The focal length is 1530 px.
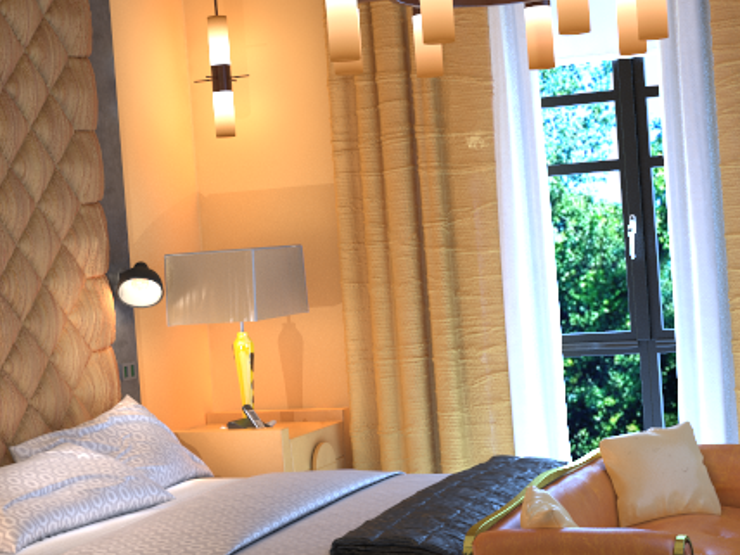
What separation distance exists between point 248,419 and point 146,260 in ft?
2.75

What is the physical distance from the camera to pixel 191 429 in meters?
6.91

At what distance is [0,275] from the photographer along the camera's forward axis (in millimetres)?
5651

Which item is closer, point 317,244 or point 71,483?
point 71,483

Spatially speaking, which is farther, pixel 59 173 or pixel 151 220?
pixel 151 220

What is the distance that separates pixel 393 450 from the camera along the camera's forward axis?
657 centimetres

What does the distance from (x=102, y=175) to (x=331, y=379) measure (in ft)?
4.66

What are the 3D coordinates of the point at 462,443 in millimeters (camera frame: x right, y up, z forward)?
(392, -703, 6477)

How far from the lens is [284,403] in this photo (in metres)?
7.01

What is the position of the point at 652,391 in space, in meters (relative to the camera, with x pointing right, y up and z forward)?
(1.23, -0.49, 6.60)

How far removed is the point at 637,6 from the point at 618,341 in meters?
2.53

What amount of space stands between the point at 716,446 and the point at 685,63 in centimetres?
160

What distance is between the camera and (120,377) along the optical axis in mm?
6350

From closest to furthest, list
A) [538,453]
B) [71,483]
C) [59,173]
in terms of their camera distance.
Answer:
[71,483], [59,173], [538,453]

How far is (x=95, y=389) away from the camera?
6.11 m

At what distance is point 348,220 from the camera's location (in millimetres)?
6632

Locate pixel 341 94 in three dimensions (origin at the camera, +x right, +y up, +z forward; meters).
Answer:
(-0.12, 0.79, 6.62)

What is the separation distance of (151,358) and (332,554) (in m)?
2.52

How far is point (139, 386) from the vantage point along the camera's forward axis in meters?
6.48

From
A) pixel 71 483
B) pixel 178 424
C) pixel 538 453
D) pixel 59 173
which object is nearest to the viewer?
pixel 71 483

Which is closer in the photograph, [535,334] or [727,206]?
[727,206]

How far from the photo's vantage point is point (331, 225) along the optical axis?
22.5 feet

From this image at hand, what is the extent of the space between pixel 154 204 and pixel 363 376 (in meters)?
1.19
